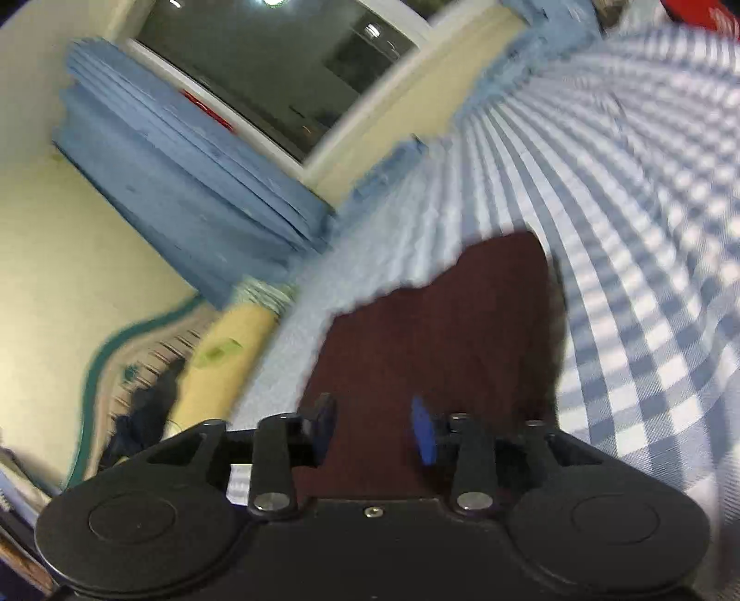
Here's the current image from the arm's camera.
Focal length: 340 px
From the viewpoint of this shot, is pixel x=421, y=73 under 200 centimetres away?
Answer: Yes
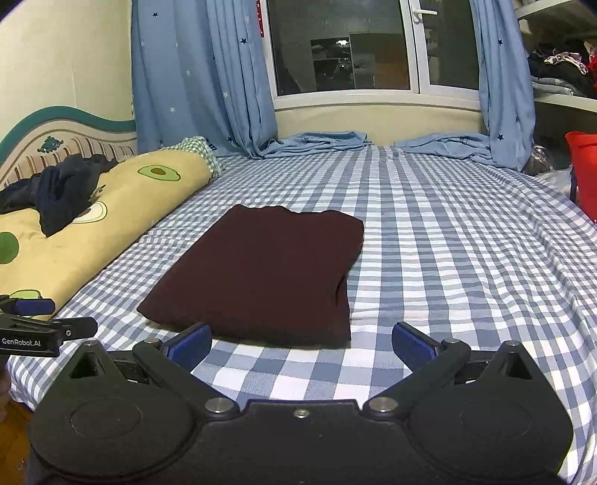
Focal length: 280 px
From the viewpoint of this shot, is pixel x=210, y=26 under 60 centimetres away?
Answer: No
